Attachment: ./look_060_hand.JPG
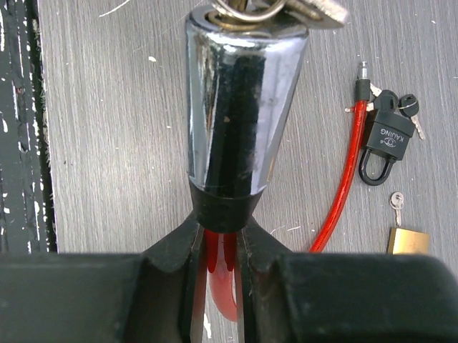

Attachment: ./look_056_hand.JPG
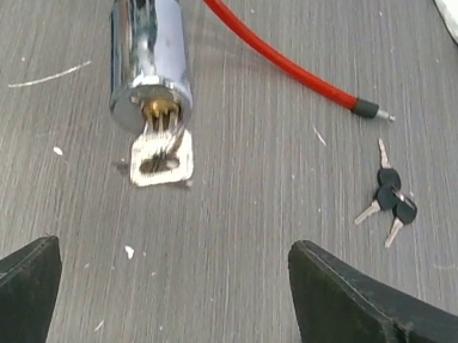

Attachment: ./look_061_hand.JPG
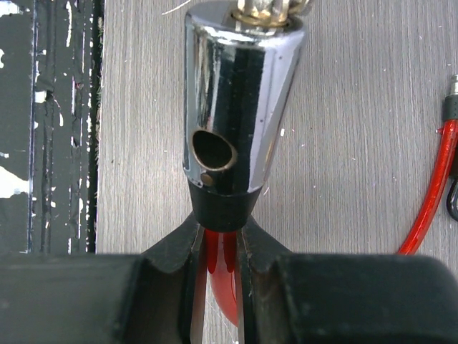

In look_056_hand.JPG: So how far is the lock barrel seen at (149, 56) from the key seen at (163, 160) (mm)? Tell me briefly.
Best guess: 30 millimeters.
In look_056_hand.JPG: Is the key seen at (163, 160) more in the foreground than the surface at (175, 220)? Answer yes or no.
yes
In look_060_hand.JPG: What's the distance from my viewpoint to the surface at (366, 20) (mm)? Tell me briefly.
Maybe 361 millimeters.
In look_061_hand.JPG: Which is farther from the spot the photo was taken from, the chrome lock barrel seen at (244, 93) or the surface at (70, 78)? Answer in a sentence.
The surface at (70, 78) is the more distant one.
